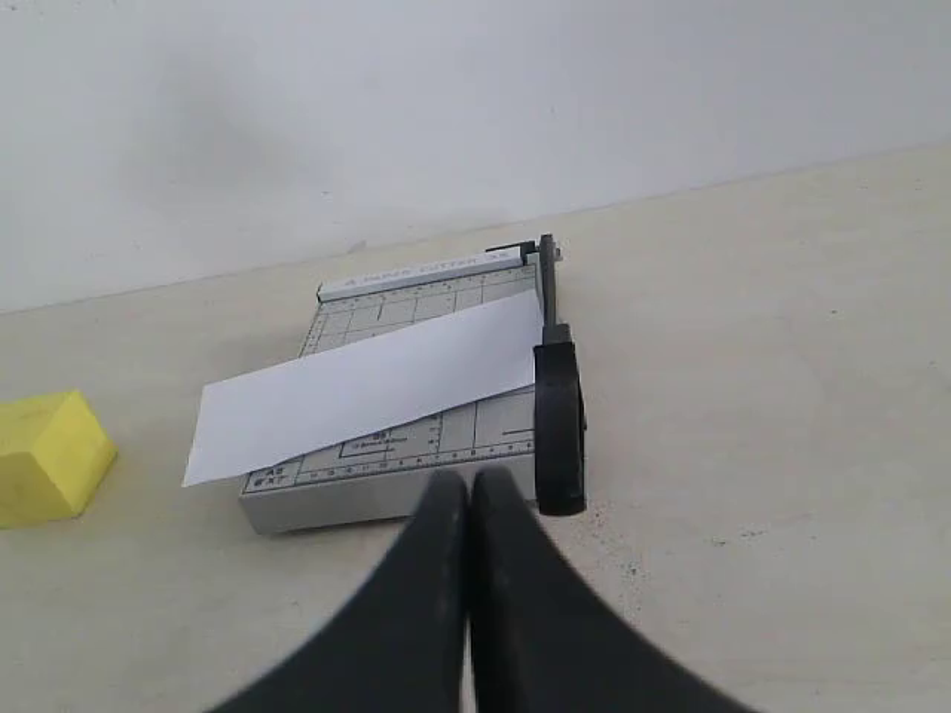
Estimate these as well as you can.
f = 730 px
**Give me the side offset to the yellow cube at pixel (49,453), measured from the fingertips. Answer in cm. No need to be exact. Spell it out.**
twenty-six centimetres left

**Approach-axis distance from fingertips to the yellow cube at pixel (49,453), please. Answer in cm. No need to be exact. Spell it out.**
thirty-one centimetres

